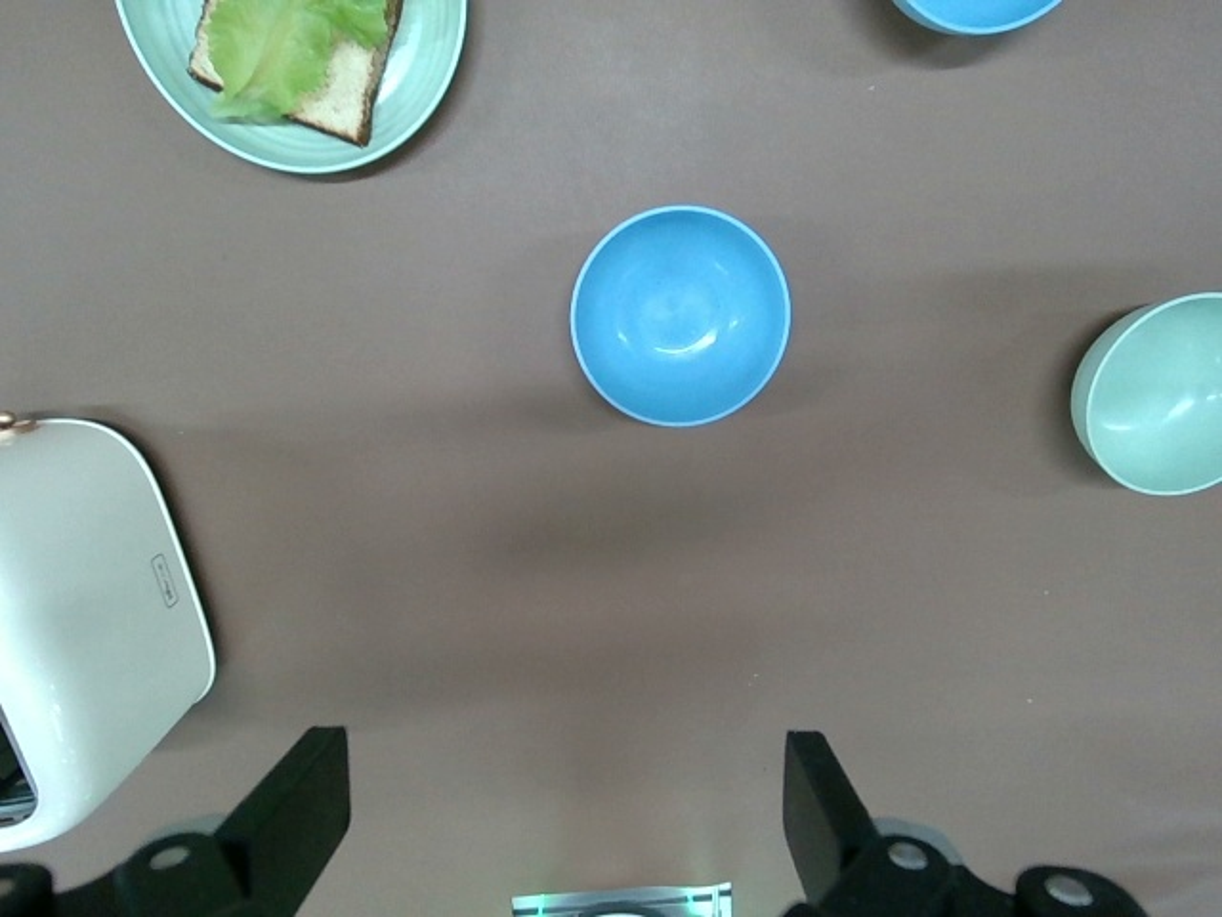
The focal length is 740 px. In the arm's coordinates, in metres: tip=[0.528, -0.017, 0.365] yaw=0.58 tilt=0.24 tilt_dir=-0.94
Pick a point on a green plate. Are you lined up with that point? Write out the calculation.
Green plate: at (413, 86)
Where the gripper would land: (593, 386)
Gap right in the picture ≈ -0.104 m
Gap up in the picture ≈ 0.190 m
Picture right, in the arm's axes = (cos(yaw), sin(yaw)) = (cos(0.58), sin(0.58)) = (0.836, 0.548)
Picture up, in the arm's axes = (-sin(yaw), cos(yaw)) = (-0.548, 0.836)
Move = gap right × picture right + gap up × picture up = -0.104 × (0.836, 0.548) + 0.190 × (-0.548, 0.836) = (-0.191, 0.102) m
Goal = tip + move = (0.528, -0.017) + (-0.191, 0.102) = (0.337, 0.085) m
Length of the move = √((-0.191)² + 0.102²) = 0.217 m
Lined up (within 0.02 m)? 0.217 ≥ 0.02, so no
